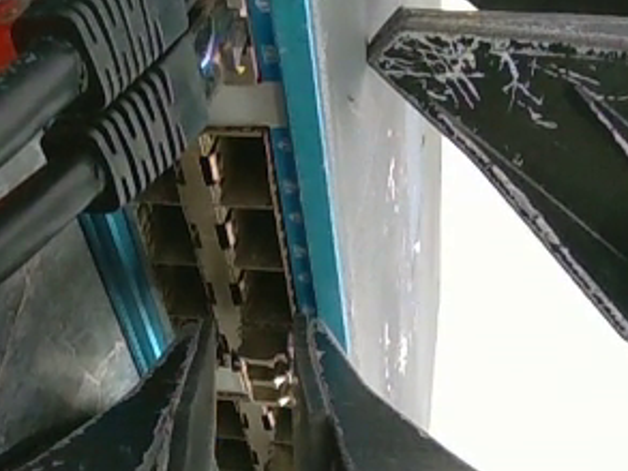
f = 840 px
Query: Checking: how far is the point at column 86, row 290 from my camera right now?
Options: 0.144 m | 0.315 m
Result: 0.144 m
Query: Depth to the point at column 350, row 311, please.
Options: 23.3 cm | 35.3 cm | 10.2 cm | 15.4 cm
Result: 15.4 cm
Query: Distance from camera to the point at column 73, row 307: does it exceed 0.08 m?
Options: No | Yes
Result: Yes
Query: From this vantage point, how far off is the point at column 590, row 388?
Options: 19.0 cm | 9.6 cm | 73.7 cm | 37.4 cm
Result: 73.7 cm
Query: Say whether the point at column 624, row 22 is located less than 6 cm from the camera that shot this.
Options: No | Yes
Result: No
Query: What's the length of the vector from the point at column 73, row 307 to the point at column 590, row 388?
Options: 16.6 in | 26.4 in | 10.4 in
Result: 26.4 in
